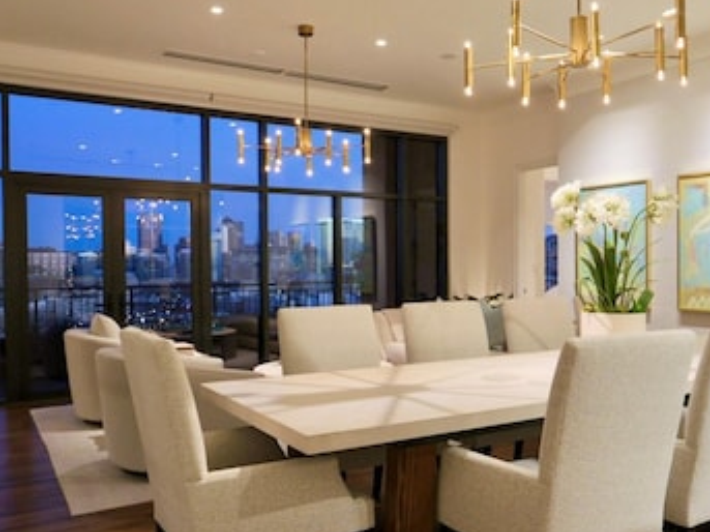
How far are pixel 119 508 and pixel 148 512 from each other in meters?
0.17

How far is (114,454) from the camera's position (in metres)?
3.83

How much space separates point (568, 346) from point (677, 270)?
15.4 ft

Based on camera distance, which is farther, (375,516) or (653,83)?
(653,83)

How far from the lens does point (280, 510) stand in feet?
6.35

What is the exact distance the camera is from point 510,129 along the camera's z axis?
8.01 meters

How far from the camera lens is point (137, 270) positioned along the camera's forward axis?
6552 mm

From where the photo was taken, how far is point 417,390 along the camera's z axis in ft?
8.12

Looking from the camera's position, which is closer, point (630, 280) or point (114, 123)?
point (630, 280)

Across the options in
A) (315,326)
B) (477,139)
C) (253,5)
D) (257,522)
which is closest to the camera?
(257,522)

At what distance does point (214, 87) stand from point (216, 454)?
16.8 ft

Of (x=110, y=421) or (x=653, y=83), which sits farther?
(x=653, y=83)

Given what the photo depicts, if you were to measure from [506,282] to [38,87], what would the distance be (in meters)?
5.37

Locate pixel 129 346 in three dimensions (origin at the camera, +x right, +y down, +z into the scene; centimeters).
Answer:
(-70, 25, 209)

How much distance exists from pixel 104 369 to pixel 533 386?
8.29 feet

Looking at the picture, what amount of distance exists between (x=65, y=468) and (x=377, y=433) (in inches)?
109

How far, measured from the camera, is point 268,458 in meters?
2.45

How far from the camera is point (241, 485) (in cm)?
188

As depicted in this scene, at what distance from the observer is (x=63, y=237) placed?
20.5ft

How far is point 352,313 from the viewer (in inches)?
133

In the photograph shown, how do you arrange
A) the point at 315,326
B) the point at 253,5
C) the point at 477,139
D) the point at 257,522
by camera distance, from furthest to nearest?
1. the point at 477,139
2. the point at 253,5
3. the point at 315,326
4. the point at 257,522

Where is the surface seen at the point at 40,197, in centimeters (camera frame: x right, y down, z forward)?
(-282, -61, 615)

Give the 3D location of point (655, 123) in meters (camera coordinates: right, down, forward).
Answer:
(2.76, -1.30, 6.04)
